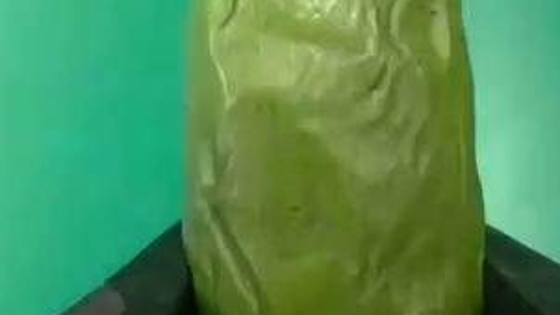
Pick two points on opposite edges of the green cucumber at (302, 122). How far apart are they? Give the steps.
Actual size ≈ 3.8 cm
Edges: (186, 122), (473, 122)
Size in the image = 473 − 186 = 287 px
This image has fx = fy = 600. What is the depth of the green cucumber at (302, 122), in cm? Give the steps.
Distance = focal length × actual size ÷ size in the image = 600 × 3.8 ÷ 287 = 7.9 cm
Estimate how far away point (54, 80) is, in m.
0.289
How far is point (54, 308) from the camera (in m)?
0.269
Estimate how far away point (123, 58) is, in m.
0.287
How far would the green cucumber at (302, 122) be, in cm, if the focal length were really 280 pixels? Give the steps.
Distance = focal length × actual size ÷ size in the image = 280 × 3.8 ÷ 287 = 3.7 cm
